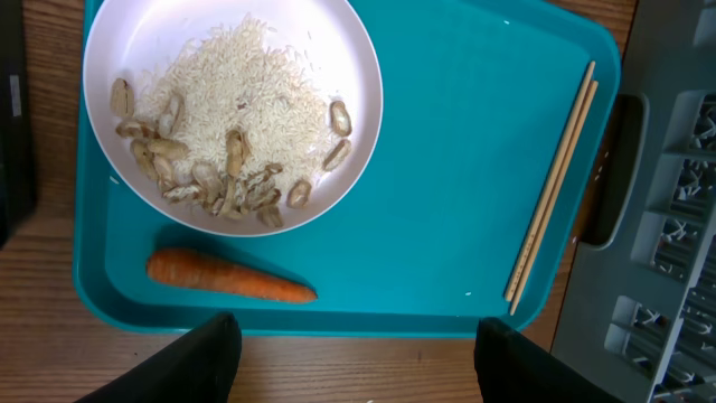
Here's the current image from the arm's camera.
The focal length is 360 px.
Input: Where does the carrot at (180, 268) sit, left or right, with respect to the gripper?
Output: left
Input: distance camera the scrap-filled plate at (242, 72)
(Unit: cm) Digits only.
Output: 24.2
Input: Is the gripper's aim off the scrap-filled plate at (242, 72) by no more than 5 centimetres? Yes or no?
Output: No.
Input: Along the direction of approach, how far does the carrot at (180, 268) lie ahead of the tips (cm)? Digits only.
Output: 13.1
Input: How far forward along the gripper's pointing direction does the bowl at (142, 29) sit relative to the gripper's fingertips (cm)? Digits only.
Output: 17.5
